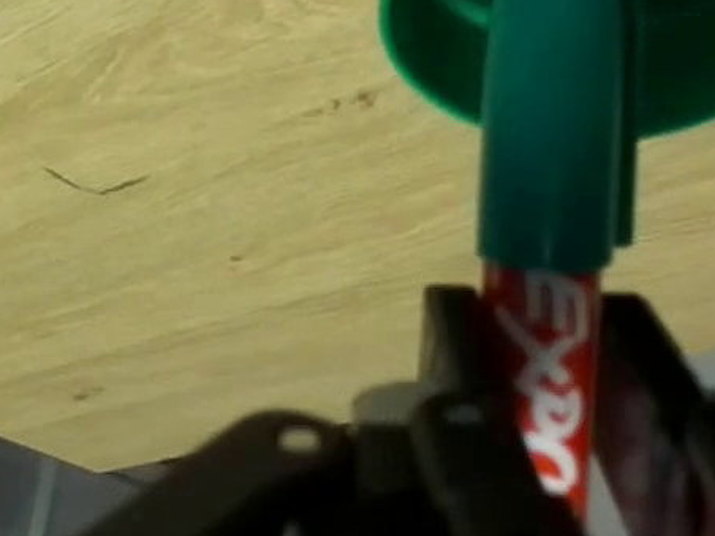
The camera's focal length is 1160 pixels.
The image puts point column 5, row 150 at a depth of 41.8 cm.
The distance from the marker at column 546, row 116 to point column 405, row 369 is 42.5 cm.
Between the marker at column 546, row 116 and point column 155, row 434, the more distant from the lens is point column 155, row 434.
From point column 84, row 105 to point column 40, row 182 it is 5.8 cm.
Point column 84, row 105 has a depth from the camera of 39.1 cm.
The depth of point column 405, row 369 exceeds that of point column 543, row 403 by 41.7 cm.
